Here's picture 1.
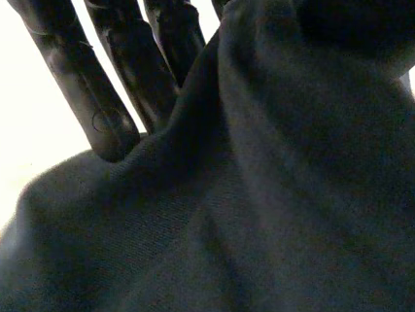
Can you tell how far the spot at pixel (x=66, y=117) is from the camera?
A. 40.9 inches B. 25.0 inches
B. 25.0 inches
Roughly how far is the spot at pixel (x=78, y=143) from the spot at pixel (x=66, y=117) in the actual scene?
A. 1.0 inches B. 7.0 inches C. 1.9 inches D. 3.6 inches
C. 1.9 inches
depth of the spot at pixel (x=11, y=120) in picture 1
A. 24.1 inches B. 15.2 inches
A. 24.1 inches
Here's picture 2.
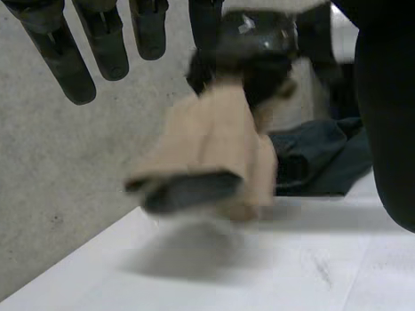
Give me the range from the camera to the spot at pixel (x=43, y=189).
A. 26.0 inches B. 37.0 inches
A. 26.0 inches
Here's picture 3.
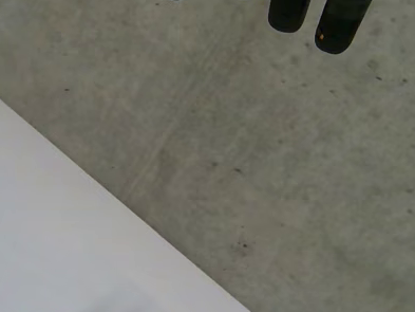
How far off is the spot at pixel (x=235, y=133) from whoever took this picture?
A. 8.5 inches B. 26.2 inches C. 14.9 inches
B. 26.2 inches
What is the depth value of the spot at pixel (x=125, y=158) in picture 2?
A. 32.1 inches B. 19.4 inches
A. 32.1 inches
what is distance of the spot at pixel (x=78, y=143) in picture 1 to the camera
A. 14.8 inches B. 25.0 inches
B. 25.0 inches
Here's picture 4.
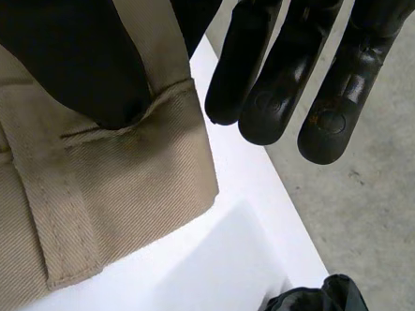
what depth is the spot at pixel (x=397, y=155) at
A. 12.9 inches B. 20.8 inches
B. 20.8 inches
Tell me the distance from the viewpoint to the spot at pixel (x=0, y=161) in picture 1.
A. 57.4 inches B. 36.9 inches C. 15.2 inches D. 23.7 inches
D. 23.7 inches
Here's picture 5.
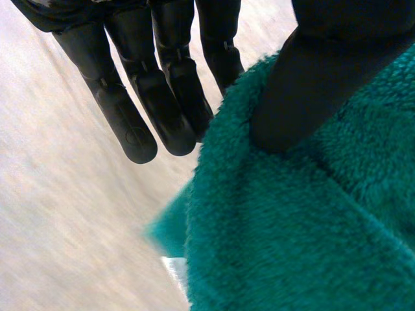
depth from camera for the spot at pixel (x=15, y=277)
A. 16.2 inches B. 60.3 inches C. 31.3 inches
A. 16.2 inches
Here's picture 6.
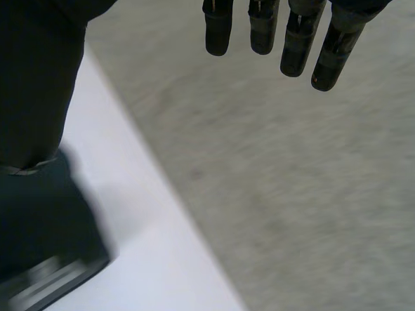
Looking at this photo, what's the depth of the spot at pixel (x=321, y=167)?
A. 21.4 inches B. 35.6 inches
A. 21.4 inches
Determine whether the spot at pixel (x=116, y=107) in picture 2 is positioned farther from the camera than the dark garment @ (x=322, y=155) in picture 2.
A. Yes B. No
A. Yes
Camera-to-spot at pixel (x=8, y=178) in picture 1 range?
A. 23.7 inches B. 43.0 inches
A. 23.7 inches
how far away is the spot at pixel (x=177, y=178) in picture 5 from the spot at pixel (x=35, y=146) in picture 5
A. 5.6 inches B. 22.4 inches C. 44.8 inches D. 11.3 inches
D. 11.3 inches
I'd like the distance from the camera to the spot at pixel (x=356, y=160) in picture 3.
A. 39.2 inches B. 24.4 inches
B. 24.4 inches
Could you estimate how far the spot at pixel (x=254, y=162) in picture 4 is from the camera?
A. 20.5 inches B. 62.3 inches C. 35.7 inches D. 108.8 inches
A. 20.5 inches
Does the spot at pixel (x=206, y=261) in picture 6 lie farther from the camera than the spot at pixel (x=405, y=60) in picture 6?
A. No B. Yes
B. Yes
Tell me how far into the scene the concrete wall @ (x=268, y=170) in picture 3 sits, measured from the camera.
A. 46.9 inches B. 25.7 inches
B. 25.7 inches
